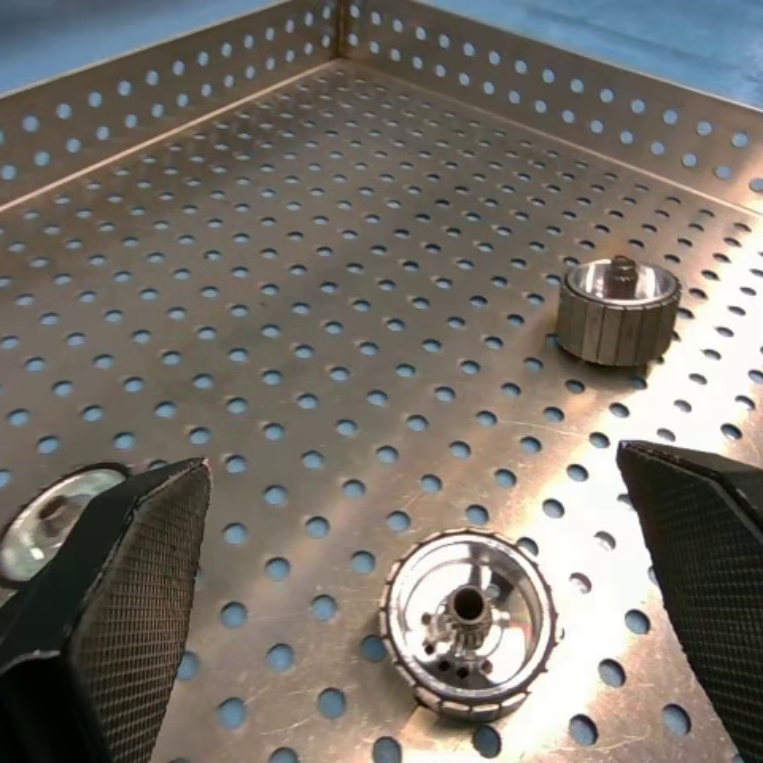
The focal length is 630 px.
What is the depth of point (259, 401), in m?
0.269
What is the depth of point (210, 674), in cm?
19.7
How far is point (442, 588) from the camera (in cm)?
18.8
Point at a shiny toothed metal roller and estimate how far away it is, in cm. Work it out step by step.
Position in the image: (617, 302)
Endpoints: (559, 299), (675, 323)
Size in pixels = √((675 - 559)² + (323 - 299)²) = 118 px
Real size ≈ 4.8 cm
Distance = focal length · real size / size in pixels = 630 · 4.8 / 118 = 25.6 cm
